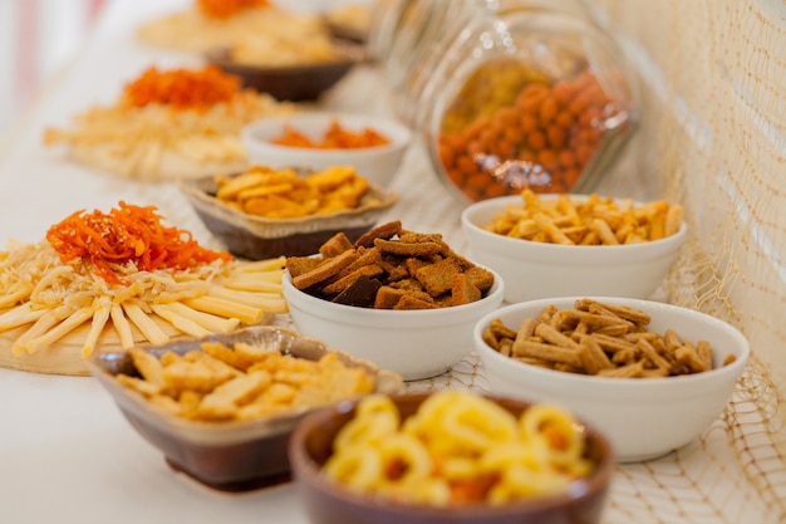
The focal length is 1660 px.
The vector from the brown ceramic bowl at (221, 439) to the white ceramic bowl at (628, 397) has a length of 20.7 cm.
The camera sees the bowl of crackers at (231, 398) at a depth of 83.0 cm.
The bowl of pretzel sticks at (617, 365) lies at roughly 88.5 cm from the camera.
